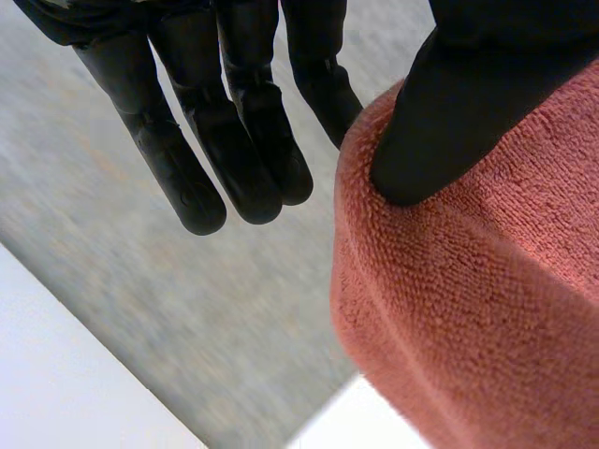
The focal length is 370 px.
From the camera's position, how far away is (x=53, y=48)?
63.6 cm

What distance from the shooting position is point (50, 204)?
63.5cm

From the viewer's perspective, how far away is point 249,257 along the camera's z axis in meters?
0.670

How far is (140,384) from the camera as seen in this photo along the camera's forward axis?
63.8 cm

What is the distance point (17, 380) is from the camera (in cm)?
44.4

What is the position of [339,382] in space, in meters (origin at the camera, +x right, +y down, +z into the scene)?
(0.073, 0.290, 0.687)

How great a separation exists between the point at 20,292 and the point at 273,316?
418 millimetres

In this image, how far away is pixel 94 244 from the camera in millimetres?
642

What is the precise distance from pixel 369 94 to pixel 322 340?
472mm

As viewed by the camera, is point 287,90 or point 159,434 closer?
point 159,434

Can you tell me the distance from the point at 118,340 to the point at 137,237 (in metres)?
0.187

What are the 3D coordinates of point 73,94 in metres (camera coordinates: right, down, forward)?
(-0.398, -0.235, 0.639)

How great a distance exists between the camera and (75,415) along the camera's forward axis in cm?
47.2

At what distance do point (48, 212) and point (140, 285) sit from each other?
8.00 inches

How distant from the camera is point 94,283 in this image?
0.642 metres

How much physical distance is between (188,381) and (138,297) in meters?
0.174

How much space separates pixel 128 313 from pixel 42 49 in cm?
48.7

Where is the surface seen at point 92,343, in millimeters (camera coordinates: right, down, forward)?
(-356, 199, 624)

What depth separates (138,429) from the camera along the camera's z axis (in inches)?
21.51
